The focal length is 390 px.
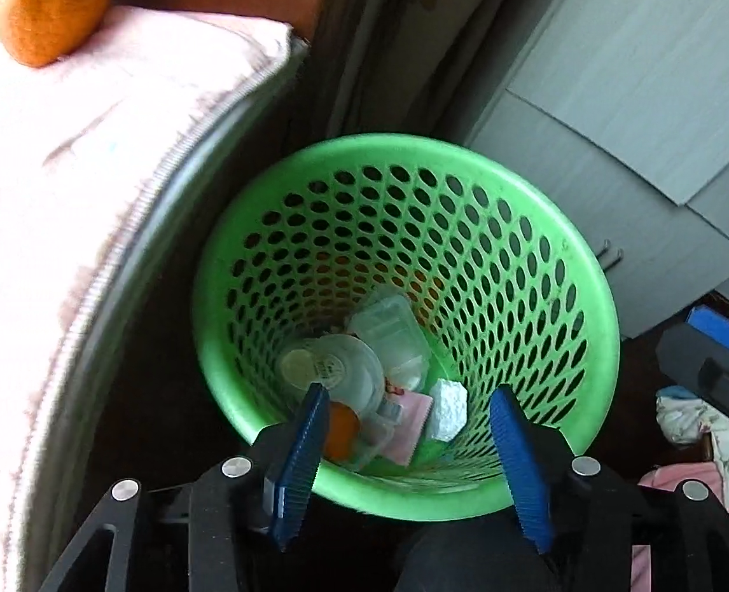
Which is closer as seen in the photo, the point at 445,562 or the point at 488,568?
the point at 488,568

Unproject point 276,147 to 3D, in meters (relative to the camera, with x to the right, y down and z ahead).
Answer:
(-0.077, -0.125, 0.312)

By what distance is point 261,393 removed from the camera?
25.2cm

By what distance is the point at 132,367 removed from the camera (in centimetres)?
15.7

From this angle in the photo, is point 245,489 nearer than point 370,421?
Yes

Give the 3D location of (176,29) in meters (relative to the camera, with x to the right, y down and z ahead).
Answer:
(-0.138, -0.184, 0.205)

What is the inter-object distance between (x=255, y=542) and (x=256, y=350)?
227 millimetres

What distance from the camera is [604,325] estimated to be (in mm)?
225

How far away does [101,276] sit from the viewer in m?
0.131

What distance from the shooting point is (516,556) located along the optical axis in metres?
0.239

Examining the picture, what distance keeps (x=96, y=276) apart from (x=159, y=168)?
0.203 ft

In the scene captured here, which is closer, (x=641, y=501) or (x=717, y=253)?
(x=641, y=501)

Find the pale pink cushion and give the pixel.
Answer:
(25, 166)

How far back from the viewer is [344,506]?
16.1cm

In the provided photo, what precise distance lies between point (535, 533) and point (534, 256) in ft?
0.877

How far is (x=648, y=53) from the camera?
0.321 meters

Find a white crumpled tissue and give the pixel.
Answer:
(448,411)

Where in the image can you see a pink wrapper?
(413,421)

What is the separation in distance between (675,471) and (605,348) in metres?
0.440

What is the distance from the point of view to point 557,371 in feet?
0.859
